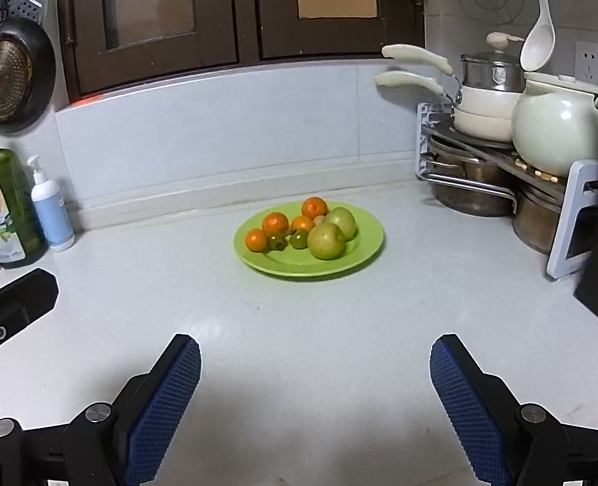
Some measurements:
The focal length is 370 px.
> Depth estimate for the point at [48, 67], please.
It's about 19.5in away.
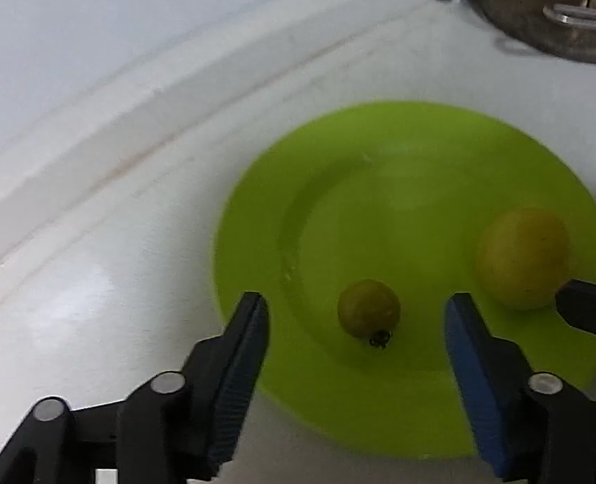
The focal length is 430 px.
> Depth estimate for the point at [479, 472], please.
It's about 6.4in away.
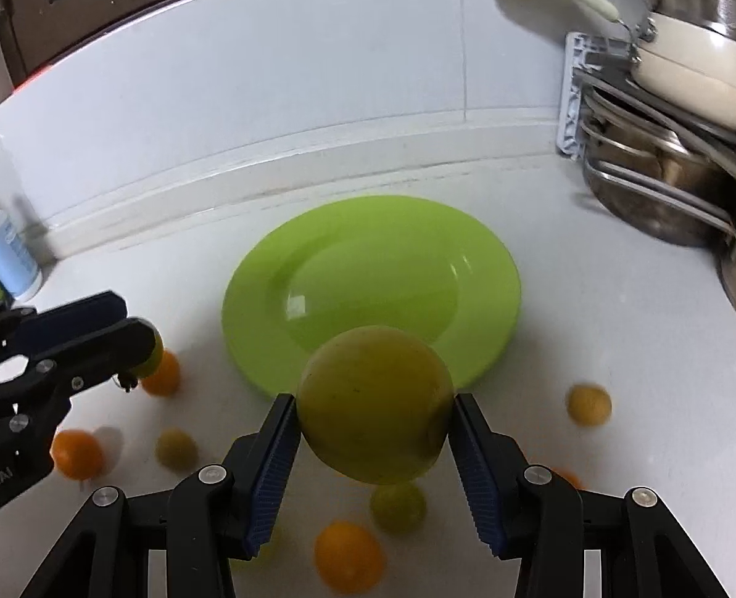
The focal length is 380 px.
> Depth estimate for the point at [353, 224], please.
It's about 13.4in away.
